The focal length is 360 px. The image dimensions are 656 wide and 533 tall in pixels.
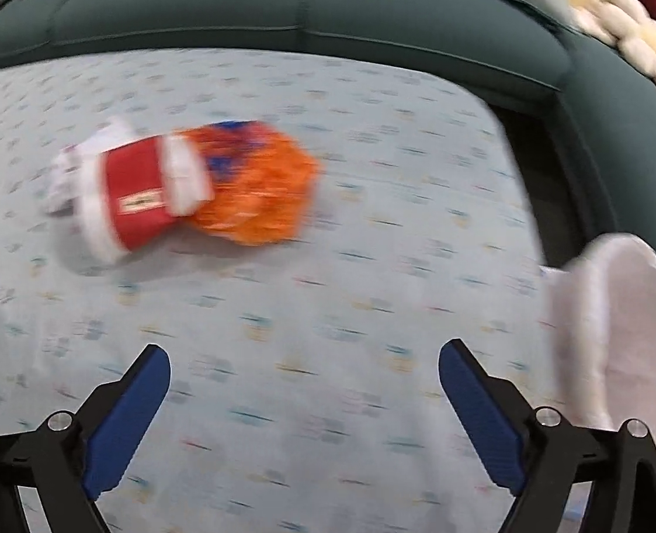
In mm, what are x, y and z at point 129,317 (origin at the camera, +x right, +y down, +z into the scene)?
(-135, 37, 220)

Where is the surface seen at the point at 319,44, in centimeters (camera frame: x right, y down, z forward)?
(-1.1, -49.6, 69.7)

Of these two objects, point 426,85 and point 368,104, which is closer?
point 368,104

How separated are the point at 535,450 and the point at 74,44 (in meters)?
1.083

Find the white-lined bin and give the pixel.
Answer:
(634, 331)

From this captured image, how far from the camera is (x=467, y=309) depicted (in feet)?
0.831

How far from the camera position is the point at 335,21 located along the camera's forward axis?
653 millimetres

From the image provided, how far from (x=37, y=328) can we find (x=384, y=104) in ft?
1.265

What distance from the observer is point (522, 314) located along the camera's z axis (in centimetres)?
25.5

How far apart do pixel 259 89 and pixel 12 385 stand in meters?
0.362

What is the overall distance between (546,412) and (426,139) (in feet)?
1.010

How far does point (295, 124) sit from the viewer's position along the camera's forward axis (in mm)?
323

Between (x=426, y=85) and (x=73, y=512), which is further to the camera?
(x=426, y=85)

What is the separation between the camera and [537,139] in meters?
1.022

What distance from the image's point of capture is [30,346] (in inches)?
7.62

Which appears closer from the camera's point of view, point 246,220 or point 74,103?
point 246,220

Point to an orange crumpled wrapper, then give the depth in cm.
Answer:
(257, 199), 22.9 cm

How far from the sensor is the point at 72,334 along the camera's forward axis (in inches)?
8.10

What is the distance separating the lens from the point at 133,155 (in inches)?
8.42
